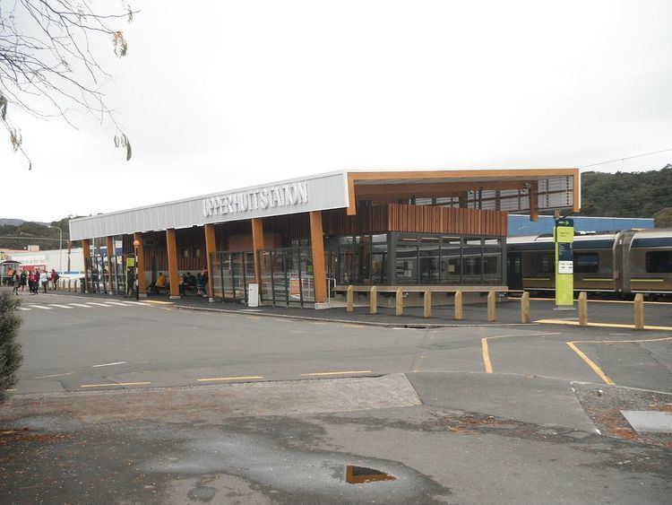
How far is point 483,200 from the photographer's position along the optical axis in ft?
109

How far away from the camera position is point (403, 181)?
26062 mm

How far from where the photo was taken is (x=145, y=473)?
5844 mm

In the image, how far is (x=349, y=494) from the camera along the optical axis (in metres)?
5.30

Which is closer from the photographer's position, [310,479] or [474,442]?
[310,479]

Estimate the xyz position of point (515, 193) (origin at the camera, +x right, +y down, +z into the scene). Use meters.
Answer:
(9.00, -2.96, 31.80)

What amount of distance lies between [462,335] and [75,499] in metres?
13.6

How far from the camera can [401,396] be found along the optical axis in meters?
9.53

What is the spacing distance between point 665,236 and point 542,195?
559 cm

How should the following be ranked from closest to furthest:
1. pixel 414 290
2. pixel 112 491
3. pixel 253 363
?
pixel 112 491 → pixel 253 363 → pixel 414 290

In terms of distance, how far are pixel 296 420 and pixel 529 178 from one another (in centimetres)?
2189

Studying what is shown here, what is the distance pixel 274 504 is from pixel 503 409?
15.0 feet

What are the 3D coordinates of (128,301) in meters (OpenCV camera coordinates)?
(-11.89, 2.82, 36.38)

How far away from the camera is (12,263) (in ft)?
227

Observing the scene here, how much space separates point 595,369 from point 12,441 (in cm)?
960

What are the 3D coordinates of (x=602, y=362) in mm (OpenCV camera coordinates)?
(5218, 2157, 12422)

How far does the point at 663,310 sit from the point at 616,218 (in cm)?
4370

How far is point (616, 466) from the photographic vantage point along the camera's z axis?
607 centimetres

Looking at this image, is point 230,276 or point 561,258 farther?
point 230,276

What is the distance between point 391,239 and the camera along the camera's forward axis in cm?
2703

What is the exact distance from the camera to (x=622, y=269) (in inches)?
1184

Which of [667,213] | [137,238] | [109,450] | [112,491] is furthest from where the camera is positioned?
[667,213]

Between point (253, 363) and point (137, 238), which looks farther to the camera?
point (137, 238)
